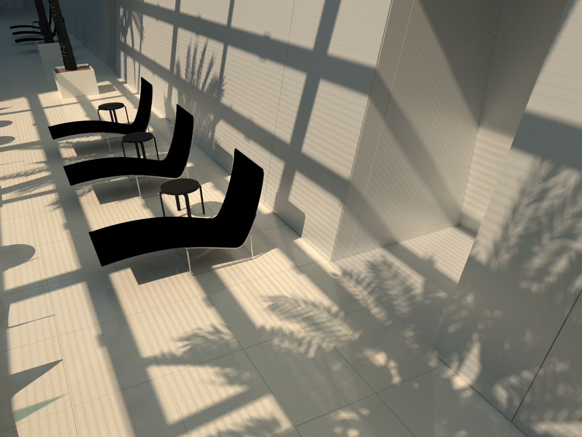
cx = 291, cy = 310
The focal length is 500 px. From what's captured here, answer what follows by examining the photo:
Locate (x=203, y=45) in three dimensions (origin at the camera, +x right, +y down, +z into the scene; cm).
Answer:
(-166, -500, 934)

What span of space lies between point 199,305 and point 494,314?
310 centimetres

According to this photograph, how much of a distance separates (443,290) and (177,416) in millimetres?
3309

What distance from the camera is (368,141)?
5.60 metres

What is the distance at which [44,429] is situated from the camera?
4.20 m

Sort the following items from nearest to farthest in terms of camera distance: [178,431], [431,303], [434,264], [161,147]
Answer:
[178,431] → [431,303] → [434,264] → [161,147]

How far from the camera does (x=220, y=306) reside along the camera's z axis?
5.58 m

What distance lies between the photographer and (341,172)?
232 inches

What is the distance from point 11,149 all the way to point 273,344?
27.9 feet

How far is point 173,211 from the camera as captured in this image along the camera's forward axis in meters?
7.65

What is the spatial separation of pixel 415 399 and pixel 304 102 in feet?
13.7

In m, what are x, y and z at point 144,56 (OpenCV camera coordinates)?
(-3.88, -6.73, 13.10)

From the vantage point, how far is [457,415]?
13.8 ft

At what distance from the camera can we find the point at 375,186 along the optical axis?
236 inches

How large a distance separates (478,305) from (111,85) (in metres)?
14.5

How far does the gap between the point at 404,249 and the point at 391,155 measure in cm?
127

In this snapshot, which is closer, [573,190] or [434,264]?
[573,190]

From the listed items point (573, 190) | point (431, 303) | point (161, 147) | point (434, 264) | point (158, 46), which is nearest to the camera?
point (573, 190)

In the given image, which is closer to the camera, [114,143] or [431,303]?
[431,303]

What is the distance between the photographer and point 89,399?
4470 millimetres

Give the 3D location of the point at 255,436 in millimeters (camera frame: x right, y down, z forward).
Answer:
(-293, 1037, 4087)

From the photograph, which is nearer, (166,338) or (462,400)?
(462,400)

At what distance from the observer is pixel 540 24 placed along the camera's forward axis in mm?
5142
